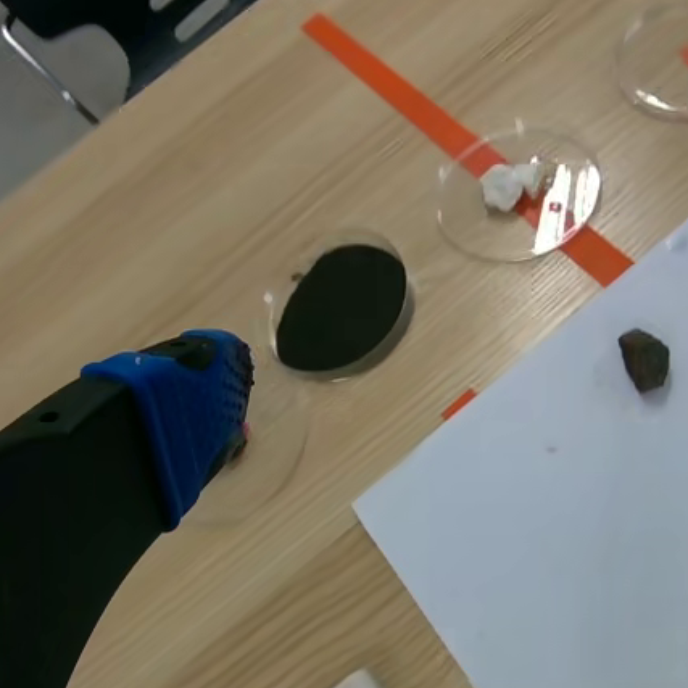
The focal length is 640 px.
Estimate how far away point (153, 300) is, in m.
0.395
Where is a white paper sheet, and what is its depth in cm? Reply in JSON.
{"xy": [601, 545], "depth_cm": 26.5}
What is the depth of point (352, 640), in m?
0.276
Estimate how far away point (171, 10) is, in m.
0.993
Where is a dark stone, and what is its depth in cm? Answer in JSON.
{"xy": [645, 353], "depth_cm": 27.3}
